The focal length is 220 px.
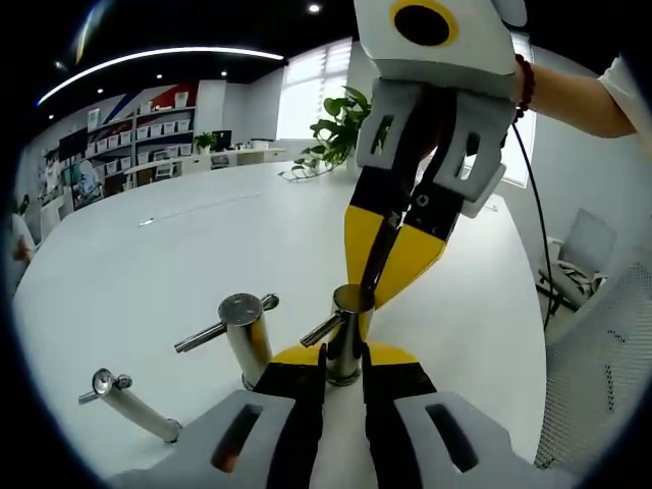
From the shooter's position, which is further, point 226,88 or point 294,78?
point 226,88

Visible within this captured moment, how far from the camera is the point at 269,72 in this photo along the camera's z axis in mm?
3367

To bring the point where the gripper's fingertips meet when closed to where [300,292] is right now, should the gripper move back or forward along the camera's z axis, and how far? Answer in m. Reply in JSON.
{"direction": "forward", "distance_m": 0.074}

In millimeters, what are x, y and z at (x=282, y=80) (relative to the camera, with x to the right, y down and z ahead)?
(-1133, -3302, 3196)

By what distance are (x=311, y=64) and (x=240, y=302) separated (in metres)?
4.164

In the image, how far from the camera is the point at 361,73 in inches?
84.71

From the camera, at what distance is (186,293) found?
0.161 m

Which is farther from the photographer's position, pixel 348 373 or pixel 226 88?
pixel 226 88

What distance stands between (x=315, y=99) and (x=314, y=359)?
375.1 cm

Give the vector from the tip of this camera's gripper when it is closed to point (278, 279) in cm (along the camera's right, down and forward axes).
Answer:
(-6.3, -2.8, 8.6)

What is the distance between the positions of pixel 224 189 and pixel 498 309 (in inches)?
24.24

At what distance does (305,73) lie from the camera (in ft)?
9.321

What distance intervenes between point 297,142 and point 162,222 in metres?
3.536

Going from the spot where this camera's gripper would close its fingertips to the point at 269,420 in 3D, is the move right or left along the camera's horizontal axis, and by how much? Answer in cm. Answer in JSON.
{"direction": "left", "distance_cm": 2.5}

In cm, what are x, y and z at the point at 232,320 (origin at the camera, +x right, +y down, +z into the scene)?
(-4.2, 2.8, 7.3)

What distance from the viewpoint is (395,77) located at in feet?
0.294

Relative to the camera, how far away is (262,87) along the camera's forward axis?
3.600m

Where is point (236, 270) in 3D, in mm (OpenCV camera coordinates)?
(-107, 23, 206)

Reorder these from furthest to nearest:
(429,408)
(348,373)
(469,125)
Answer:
(348,373), (469,125), (429,408)

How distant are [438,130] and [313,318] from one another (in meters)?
0.159

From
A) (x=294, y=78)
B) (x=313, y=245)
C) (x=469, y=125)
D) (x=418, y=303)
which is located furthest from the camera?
(x=294, y=78)

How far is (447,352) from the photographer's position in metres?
0.137

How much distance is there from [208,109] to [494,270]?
556.6 centimetres

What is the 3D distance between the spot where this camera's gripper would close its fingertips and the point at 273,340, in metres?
0.056

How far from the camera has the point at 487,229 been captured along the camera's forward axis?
1.442 feet

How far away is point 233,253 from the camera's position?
235 mm

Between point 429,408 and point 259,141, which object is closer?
point 429,408
